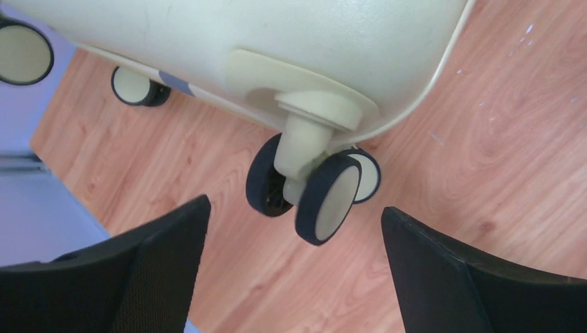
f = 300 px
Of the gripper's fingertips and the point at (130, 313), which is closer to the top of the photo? The gripper's fingertips.
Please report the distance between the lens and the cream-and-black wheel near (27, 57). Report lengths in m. Approx. 0.259 m.
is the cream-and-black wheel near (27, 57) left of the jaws Yes.
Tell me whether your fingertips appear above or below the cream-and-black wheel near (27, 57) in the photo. Below.
